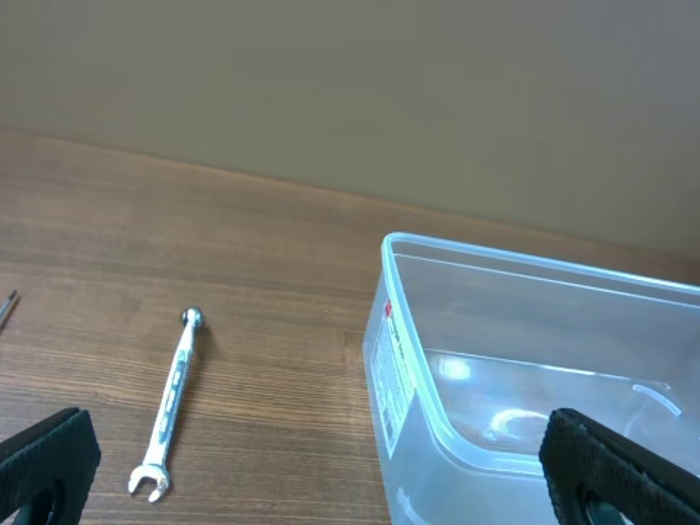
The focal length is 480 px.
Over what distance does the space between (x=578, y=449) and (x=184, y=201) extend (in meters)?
0.476

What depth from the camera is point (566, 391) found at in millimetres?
392

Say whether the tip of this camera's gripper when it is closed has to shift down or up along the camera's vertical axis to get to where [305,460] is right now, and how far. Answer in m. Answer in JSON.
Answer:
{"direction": "down", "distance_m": 0.083}

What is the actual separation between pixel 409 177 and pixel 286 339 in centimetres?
33.8

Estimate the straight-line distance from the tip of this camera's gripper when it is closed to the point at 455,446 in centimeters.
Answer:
12.0

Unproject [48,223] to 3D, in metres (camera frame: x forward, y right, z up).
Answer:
(0.404, -0.268, 0.034)

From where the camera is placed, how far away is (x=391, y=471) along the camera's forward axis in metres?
0.265

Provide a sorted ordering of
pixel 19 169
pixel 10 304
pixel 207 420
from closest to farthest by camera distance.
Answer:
pixel 207 420 < pixel 10 304 < pixel 19 169

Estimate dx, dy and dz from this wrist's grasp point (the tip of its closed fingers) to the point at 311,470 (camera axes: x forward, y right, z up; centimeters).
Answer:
(17.8, -1.7, -8.7)

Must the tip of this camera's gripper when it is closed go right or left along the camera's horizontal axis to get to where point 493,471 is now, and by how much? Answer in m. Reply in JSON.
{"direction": "right", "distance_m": 0.064}

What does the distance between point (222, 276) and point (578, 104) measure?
475 millimetres

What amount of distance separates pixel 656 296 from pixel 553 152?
0.950 feet

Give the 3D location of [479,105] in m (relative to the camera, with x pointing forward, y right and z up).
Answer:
(0.581, 0.155, 0.190)

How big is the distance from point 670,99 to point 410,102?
318mm

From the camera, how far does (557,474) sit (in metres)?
0.092

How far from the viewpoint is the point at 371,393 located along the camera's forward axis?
32.7cm

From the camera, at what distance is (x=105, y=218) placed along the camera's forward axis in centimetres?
43.6

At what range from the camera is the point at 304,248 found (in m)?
0.480

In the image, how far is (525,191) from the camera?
25.58 inches

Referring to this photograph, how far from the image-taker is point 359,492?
0.270 metres

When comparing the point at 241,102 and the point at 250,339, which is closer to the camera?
the point at 250,339

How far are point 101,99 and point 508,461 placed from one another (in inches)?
22.21

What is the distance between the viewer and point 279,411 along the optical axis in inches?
11.88

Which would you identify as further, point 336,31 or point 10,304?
point 336,31

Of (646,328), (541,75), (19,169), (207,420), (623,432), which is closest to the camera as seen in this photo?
(207,420)

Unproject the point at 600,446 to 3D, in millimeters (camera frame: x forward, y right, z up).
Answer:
(79, 41, -30)

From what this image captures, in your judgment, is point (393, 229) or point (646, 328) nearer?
point (646, 328)
